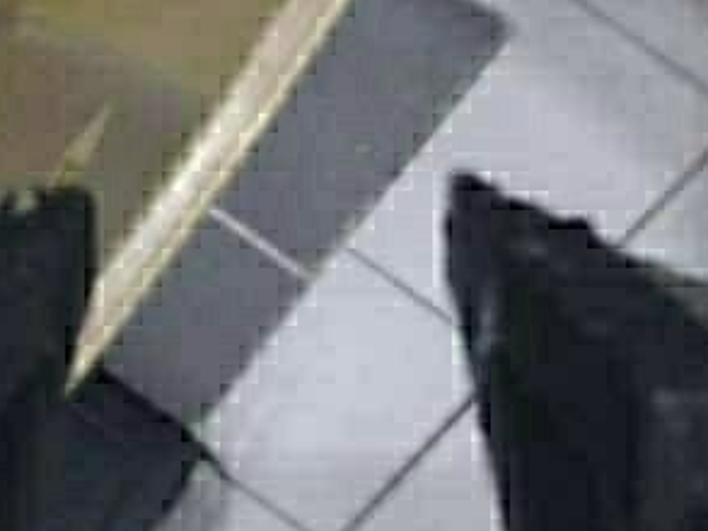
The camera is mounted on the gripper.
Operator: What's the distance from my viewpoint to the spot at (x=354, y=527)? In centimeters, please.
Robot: The depth is 134.5cm.
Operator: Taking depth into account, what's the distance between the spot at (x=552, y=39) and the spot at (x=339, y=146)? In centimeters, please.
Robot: My estimate is 18.4cm.
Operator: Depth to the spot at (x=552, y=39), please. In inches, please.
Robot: About 41.8in from the camera.
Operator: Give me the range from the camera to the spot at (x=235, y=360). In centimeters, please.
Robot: The spot at (x=235, y=360) sits about 111.9cm away.
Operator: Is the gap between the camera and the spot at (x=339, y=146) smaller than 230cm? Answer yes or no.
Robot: Yes
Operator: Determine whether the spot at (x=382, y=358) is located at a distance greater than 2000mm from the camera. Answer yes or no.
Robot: No
